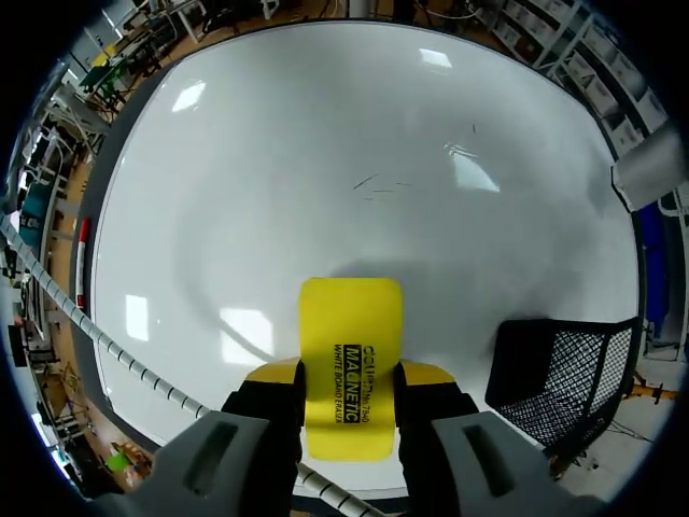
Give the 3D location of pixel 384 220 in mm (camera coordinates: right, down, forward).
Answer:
(24, -30, 153)

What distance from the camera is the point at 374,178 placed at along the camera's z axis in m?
0.157

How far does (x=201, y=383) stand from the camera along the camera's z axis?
137mm

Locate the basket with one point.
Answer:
[559,377]

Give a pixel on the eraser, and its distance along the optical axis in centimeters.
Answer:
(350, 345), 9.5 centimeters

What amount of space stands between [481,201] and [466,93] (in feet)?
0.463

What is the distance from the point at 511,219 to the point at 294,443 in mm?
207

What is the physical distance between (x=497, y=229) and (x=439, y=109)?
125 millimetres

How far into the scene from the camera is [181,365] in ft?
0.454

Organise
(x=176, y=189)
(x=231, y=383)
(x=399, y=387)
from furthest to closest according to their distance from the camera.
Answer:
1. (x=176, y=189)
2. (x=231, y=383)
3. (x=399, y=387)

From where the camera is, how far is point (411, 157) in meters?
0.159

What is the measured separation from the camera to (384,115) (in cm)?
16.5

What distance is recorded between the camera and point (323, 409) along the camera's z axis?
0.090 meters

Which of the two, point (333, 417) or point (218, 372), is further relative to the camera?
point (218, 372)

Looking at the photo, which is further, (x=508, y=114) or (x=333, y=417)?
(x=508, y=114)

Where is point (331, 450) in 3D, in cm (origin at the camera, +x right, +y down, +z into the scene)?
(-1.0, 9.7, 8.8)

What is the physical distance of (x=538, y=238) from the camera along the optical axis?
0.497 feet

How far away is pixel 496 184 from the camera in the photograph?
0.157m

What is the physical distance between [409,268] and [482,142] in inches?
5.65
